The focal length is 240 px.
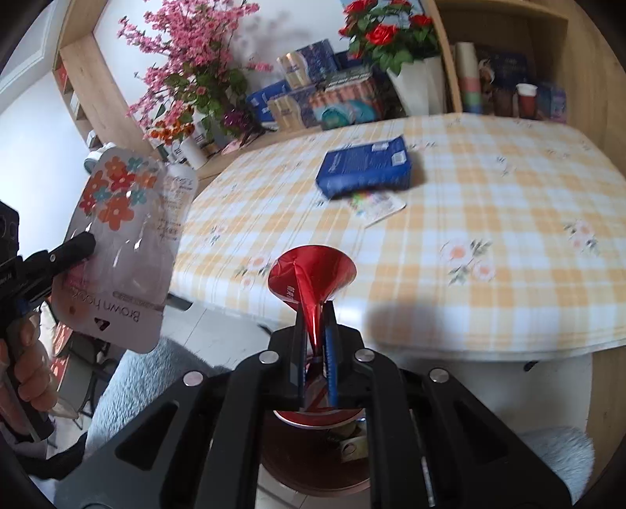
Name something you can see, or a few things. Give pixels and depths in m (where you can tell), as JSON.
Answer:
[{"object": "brown bin", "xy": [313, 473]}, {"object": "crushed red can", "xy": [313, 269], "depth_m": 0.117}, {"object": "blue box", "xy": [366, 168], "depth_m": 0.345}, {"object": "small colourful card", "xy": [377, 206], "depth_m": 0.335}]

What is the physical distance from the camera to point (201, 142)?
4.036 feet

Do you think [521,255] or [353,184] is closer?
[521,255]

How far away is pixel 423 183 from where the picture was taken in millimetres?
336

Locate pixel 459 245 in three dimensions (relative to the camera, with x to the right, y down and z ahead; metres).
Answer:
(0.166, -0.007, 0.238)

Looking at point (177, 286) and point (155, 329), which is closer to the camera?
point (155, 329)

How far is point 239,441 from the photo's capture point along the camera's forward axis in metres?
0.04

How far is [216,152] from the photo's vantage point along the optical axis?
1.28 meters

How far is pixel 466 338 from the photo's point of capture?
0.587 feet

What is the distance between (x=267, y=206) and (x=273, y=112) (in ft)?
2.18

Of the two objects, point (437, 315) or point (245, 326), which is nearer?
point (437, 315)

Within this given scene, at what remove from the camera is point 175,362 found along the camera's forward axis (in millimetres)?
306

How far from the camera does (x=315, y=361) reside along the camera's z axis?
0.09 meters

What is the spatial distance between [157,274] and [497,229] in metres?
0.35

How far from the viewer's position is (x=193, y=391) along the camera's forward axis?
0.179ft

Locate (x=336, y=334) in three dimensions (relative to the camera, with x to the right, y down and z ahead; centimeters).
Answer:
(0.9, 3.2, 8.9)

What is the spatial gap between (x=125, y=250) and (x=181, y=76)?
1158mm

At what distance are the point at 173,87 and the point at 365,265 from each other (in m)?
1.19
